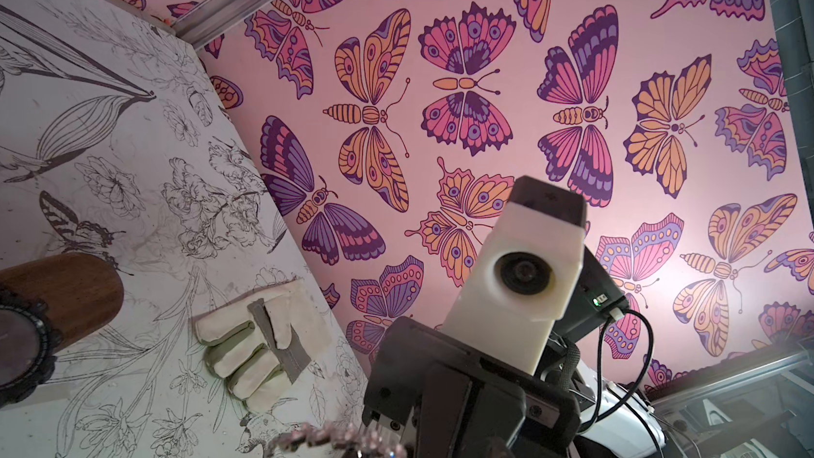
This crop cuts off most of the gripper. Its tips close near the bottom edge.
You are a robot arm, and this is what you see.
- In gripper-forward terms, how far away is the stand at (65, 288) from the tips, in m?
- 0.110 m
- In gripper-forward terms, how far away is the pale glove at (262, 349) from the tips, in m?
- 0.285 m
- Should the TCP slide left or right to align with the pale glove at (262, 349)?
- left
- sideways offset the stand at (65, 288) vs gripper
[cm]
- 22.2 cm left
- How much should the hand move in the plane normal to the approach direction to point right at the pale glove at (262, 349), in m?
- 0.225 m left, 0.197 m down
